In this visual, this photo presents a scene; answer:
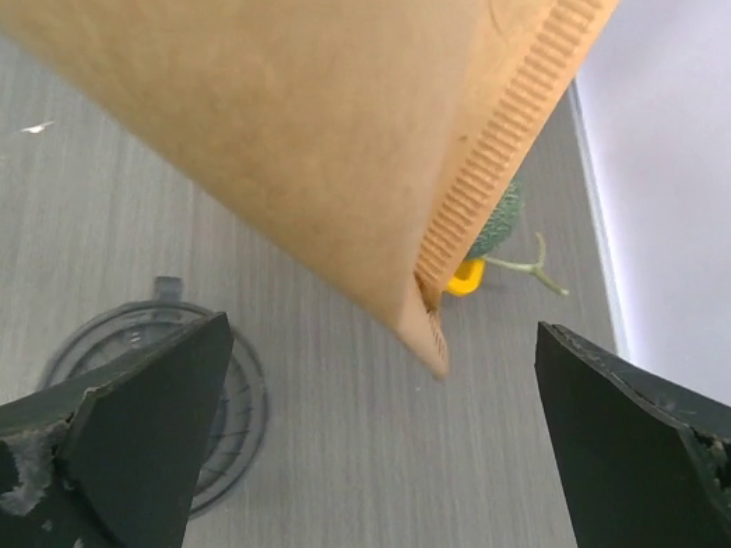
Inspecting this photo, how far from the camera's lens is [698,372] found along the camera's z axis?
1.830 ft

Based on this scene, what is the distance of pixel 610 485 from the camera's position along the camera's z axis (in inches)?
3.89

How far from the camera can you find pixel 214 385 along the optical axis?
143 millimetres

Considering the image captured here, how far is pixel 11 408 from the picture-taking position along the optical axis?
0.087m

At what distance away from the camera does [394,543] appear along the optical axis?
17.86 inches

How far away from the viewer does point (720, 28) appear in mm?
571

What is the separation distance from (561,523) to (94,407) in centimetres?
53.8

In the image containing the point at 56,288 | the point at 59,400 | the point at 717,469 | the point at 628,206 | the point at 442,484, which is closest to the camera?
the point at 717,469

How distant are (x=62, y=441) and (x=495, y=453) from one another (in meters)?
0.491

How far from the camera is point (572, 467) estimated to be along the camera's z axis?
11.9 centimetres

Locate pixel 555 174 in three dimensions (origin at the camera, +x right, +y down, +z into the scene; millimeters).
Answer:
(239, -125, 675)

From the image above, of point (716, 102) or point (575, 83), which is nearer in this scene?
point (716, 102)

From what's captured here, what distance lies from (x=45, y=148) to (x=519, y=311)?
466mm

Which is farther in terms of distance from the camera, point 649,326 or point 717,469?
point 649,326

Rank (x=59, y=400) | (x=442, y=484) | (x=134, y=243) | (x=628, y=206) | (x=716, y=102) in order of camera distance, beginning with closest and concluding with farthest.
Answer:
(x=59, y=400), (x=134, y=243), (x=442, y=484), (x=716, y=102), (x=628, y=206)

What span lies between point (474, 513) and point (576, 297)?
0.898 feet

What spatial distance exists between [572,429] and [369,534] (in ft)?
1.236

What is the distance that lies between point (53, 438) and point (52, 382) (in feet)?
1.225

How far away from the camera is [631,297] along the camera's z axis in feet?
2.120

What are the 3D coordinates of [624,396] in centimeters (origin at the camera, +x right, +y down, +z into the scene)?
(4.5, 2.1, 9.3)

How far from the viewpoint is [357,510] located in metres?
0.451

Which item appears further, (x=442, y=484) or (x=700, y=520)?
(x=442, y=484)

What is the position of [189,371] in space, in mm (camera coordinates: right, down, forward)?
(-40, 22, 126)
